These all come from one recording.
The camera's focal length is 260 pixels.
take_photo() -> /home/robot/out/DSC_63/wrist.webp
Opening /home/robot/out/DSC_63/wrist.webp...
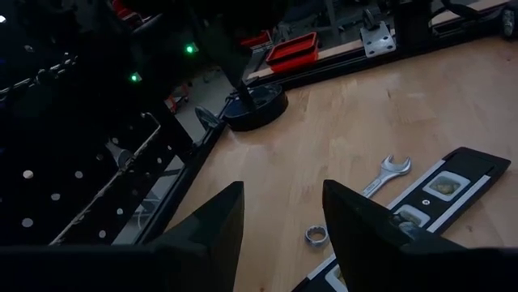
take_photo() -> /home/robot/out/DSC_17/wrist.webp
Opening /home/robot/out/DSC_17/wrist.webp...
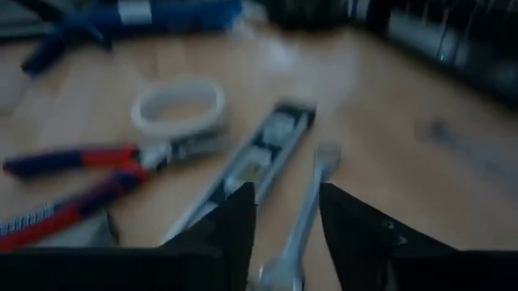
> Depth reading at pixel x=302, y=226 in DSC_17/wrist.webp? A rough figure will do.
approx. 181 mm
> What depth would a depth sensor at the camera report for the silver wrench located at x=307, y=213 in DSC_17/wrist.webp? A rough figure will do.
approx. 190 mm
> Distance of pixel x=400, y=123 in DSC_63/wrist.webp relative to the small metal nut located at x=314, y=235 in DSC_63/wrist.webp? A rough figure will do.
approx. 193 mm
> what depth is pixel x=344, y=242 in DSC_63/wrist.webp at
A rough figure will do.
approx. 86 mm
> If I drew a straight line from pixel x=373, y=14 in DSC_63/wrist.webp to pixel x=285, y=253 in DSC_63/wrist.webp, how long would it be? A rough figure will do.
approx. 584 mm
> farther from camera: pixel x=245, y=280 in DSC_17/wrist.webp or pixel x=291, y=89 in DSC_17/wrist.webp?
pixel x=291, y=89 in DSC_17/wrist.webp
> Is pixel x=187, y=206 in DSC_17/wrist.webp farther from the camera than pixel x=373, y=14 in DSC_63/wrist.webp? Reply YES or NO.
NO
